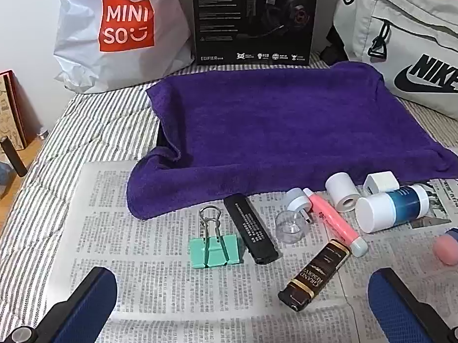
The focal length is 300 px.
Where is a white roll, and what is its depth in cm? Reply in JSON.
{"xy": [341, 190], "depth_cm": 28.8}
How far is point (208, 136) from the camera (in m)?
0.37
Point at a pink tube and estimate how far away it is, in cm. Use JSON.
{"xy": [334, 221], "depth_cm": 27.5}
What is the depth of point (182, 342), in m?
0.20
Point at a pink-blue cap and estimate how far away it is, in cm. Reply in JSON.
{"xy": [451, 247], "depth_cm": 24.3}
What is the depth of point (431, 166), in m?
0.32
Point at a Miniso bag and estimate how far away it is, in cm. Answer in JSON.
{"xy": [115, 15], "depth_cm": 36.4}
